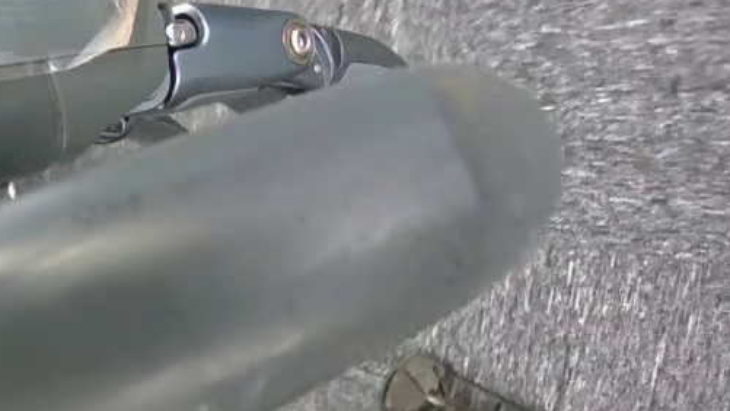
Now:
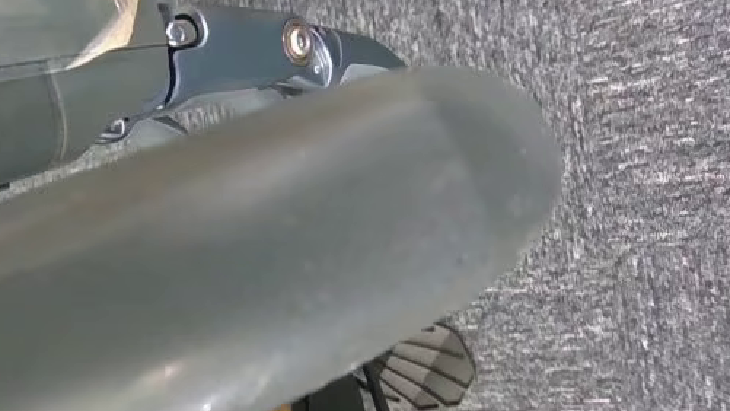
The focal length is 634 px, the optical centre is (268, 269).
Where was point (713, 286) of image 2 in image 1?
out of view
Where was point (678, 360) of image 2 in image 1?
out of view
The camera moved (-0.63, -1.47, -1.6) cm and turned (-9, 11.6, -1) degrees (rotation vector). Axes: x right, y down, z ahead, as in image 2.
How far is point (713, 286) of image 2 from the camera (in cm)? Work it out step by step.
Match in image 1: out of view, so can't triangulate
Depth by eye ≈ 18.6 cm
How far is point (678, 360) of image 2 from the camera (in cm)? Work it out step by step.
Match in image 1: out of view, so can't triangulate
Depth by eye ≈ 19.7 cm
